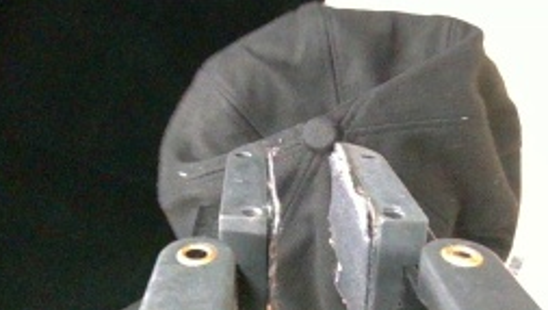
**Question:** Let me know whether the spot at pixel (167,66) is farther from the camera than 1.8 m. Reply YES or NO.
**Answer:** NO

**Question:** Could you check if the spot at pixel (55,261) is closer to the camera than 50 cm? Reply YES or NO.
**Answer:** NO

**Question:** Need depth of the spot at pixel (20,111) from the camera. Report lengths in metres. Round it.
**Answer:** 1.13 m

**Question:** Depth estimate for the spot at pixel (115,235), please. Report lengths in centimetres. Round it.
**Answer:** 134 cm

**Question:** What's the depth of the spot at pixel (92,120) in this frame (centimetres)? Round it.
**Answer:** 122 cm

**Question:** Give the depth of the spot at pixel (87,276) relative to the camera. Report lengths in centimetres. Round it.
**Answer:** 133 cm

